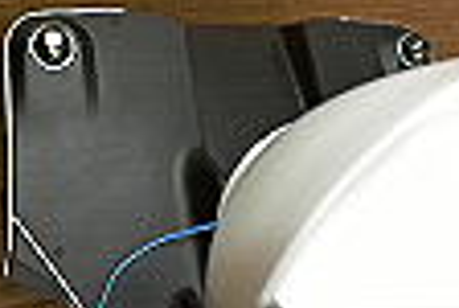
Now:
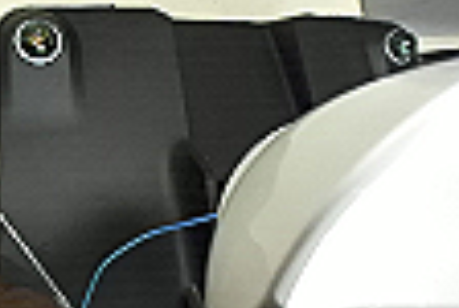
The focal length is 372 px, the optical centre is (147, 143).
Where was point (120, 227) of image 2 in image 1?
[135, 230]
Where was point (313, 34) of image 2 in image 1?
[325, 38]
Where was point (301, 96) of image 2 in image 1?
[312, 99]
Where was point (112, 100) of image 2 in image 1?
[126, 104]
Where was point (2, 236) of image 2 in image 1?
[18, 240]
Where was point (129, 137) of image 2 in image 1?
[142, 141]
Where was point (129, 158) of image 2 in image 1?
[142, 161]
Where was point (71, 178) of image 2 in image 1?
[86, 182]
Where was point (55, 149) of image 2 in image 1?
[69, 153]
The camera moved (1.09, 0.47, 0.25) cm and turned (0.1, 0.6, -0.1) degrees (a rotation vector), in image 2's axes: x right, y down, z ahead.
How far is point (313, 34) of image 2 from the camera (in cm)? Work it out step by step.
Same point in image 1: (325, 38)
Lens distortion: small
Corrected for the turn = (325, 38) rotated by (-0.1, -0.6, 0.1) degrees = (320, 40)
Disparity in x = 320 − 313 = 7 px, too small to triangulate
Depth ≈ 55.7 cm
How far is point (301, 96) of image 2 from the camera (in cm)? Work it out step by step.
Same point in image 1: (312, 99)
Lens distortion: small
Corrected for the turn = (312, 99) rotated by (-0.1, -0.6, 0.1) degrees = (307, 100)
Disparity in x = 307 − 301 = 6 px, too small to triangulate
Depth ≈ 53.8 cm
